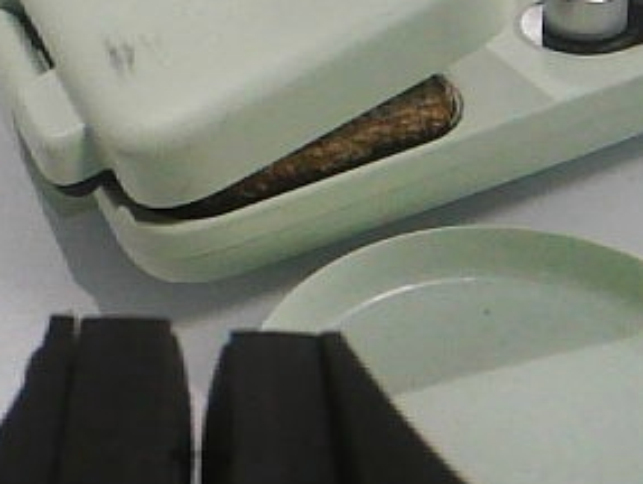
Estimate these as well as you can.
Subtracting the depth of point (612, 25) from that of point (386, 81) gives -7.0 cm.
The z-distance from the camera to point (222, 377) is 11.2 cm.
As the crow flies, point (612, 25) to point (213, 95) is 18.4 cm.
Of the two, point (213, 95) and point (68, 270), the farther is point (68, 270).
